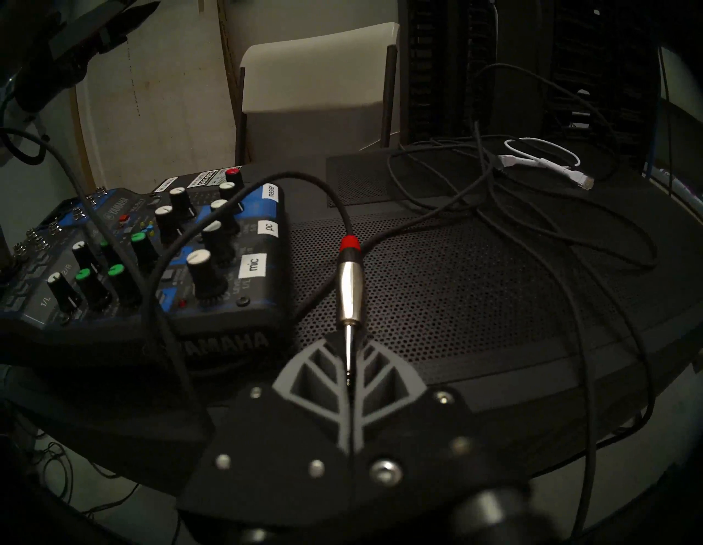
From where the camera is, is the spot at pixel (385, 349) the more distant one compared to the spot at pixel (361, 72)? -> No.
What's the length of the vector from the spot at pixel (361, 72) to the spot at pixel (480, 268)? (Unit: m) No need to be exact. -> Approximately 0.68 m.
So which is further, the spot at pixel (131, 328) or the spot at pixel (427, 124)? -> The spot at pixel (427, 124).
Tell me how far into the scene the spot at pixel (157, 425) sits, measured from the camera. (Unit: m) No need to be exact. -> Approximately 0.10 m.
Let me know the depth of the spot at pixel (480, 268). (Unit: m) No need to be exact. -> Approximately 0.16 m.
What's the camera depth reading for the spot at pixel (193, 259)? (Unit: m) No need to be exact. -> Approximately 0.10 m.
